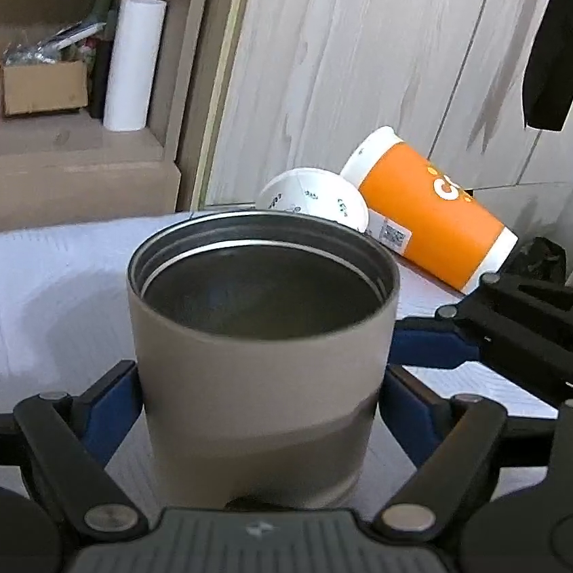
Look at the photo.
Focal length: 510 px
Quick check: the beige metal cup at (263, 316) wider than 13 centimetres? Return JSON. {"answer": false}
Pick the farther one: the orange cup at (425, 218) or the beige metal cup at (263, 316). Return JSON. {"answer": "orange cup"}
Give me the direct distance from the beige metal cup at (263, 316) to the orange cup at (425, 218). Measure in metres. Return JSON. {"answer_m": 0.232}
